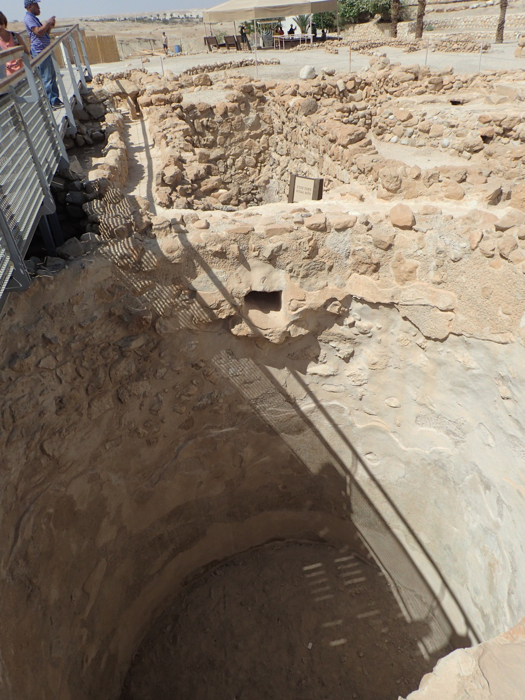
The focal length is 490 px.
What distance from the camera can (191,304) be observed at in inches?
178

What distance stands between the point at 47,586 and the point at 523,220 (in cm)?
479

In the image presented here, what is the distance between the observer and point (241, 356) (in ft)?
16.4

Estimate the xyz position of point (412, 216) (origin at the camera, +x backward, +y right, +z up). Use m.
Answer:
(-4.21, 1.30, 1.16)

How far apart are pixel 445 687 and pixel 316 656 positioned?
357 cm

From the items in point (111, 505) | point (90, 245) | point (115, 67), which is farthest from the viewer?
point (115, 67)

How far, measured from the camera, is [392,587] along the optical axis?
5789 mm

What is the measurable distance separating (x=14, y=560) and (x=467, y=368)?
3.99 meters

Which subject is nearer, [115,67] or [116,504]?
[116,504]

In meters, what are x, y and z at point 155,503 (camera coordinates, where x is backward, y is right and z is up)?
(-5.35, -1.18, -1.70)

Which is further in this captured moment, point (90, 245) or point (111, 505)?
point (111, 505)

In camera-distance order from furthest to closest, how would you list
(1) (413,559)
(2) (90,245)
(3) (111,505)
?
(1) (413,559) → (3) (111,505) → (2) (90,245)

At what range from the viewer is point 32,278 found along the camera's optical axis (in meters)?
3.57

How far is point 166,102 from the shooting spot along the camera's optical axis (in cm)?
731

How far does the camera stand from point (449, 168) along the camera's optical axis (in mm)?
4484

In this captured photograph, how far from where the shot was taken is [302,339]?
4988mm

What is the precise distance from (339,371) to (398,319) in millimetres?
882

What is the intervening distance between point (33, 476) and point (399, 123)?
5.54m

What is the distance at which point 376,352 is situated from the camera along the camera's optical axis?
16.0 ft

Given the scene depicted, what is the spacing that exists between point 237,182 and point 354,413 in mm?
4314

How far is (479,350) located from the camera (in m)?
4.23

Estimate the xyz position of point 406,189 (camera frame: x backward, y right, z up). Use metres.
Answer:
(-4.61, 1.36, 1.52)
